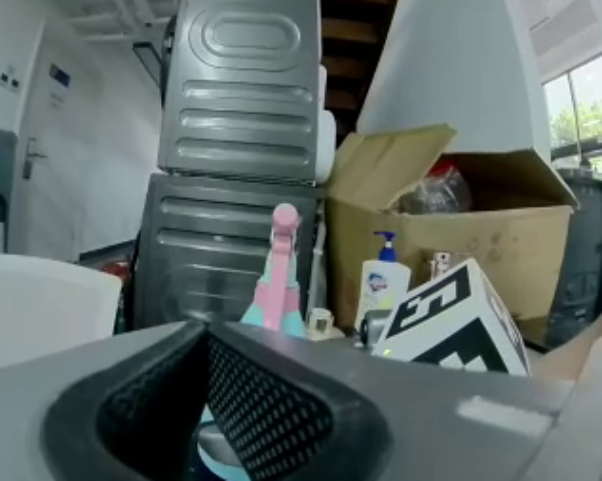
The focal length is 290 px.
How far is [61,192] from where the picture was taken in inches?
75.54

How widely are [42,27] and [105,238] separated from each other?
2.360 meters

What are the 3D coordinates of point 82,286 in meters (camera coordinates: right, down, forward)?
(-0.492, 0.129, 0.543)

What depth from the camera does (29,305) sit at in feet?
1.575

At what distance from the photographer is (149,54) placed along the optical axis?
2335 mm

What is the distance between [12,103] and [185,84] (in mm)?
1700

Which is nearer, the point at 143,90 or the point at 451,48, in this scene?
the point at 451,48

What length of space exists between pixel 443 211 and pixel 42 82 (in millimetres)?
2669

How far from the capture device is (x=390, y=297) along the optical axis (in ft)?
1.801

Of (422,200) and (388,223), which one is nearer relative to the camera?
(388,223)

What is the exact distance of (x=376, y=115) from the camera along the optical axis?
2235 mm

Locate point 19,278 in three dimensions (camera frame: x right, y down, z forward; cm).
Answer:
(-66.1, 13.0, 48.6)

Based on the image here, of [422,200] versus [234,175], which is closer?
[234,175]

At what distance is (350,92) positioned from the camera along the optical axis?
2156mm

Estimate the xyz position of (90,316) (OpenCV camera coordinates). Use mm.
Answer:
(-452, 194, 528)

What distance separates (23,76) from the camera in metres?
1.167

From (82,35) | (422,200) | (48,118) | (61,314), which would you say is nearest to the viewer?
(61,314)

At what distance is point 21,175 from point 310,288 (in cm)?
217.1

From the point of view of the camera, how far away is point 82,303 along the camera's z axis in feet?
1.743

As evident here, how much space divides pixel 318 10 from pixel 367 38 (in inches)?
43.64

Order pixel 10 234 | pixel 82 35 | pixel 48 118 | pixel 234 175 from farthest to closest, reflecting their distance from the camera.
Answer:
pixel 82 35, pixel 48 118, pixel 10 234, pixel 234 175

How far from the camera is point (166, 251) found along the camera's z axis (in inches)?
30.24

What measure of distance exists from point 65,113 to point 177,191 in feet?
7.071
